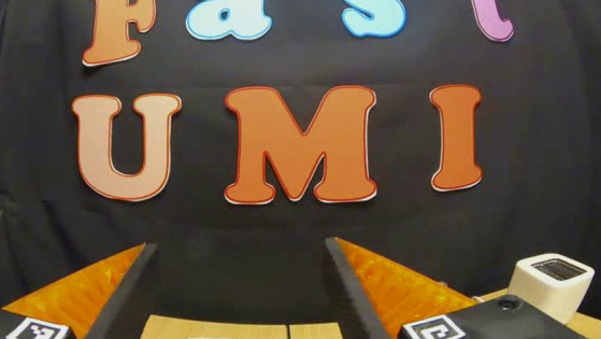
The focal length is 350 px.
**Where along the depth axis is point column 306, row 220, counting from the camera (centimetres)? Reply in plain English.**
Point column 306, row 220 appears at a camera distance of 73.8 centimetres.

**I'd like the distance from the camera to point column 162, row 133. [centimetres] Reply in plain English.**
In this image, the depth of point column 162, row 133 is roughly 71.2 centimetres.

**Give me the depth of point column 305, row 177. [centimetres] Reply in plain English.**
The image puts point column 305, row 177 at a depth of 72.4 centimetres.

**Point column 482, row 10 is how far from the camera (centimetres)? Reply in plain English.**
The distance from the camera to point column 482, row 10 is 76.8 centimetres.

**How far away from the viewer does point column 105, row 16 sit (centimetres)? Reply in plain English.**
The estimated depth of point column 105, row 16 from the camera is 70.5 centimetres.

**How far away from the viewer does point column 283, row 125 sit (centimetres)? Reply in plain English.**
Point column 283, row 125 sits 71.9 centimetres from the camera.

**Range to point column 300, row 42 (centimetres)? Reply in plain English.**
The range from the camera to point column 300, row 42 is 73.1 centimetres.

